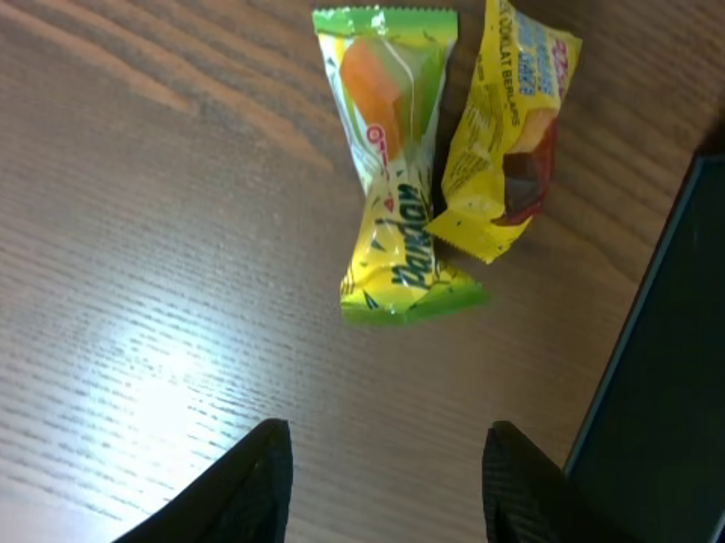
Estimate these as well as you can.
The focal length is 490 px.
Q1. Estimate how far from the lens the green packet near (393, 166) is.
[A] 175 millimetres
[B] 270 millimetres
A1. [A] 175 millimetres

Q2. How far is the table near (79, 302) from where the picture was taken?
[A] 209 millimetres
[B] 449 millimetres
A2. [A] 209 millimetres

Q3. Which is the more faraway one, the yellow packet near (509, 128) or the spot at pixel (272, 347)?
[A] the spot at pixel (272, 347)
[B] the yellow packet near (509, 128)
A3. [A] the spot at pixel (272, 347)

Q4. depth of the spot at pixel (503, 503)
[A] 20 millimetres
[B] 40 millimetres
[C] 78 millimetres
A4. [C] 78 millimetres

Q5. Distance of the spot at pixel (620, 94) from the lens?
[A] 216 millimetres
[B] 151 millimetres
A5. [A] 216 millimetres

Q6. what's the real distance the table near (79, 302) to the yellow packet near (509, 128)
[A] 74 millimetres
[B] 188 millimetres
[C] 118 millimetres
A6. [B] 188 millimetres

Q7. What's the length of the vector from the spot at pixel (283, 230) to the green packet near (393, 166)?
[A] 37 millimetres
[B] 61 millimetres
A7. [B] 61 millimetres

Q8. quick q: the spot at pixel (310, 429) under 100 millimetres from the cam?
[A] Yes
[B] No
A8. [B] No

